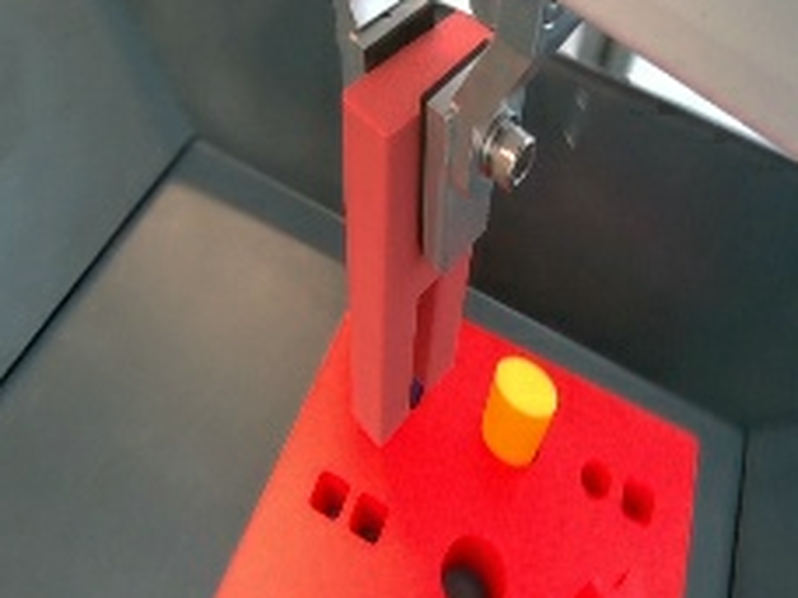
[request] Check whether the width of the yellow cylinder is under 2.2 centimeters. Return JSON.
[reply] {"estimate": false}
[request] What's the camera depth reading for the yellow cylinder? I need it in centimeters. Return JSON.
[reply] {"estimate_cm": 28.9}
